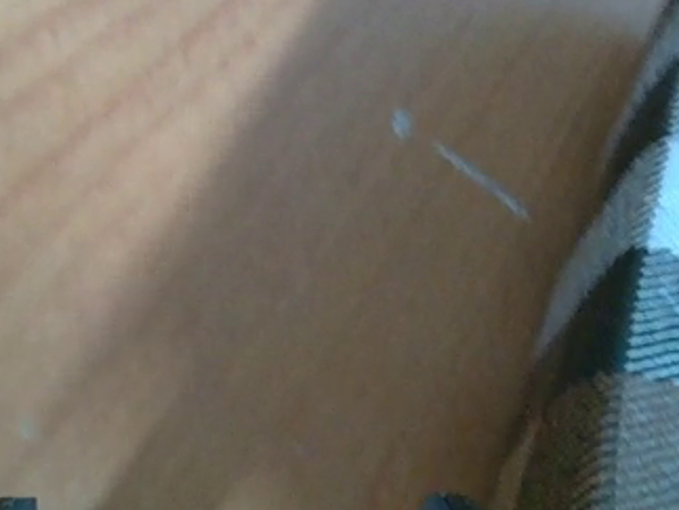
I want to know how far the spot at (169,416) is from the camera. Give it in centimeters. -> 10.9 cm
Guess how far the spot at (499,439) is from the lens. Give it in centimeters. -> 14.2 cm
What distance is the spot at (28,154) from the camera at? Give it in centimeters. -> 10.3 cm
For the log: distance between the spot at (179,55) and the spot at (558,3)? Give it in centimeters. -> 8.9 cm
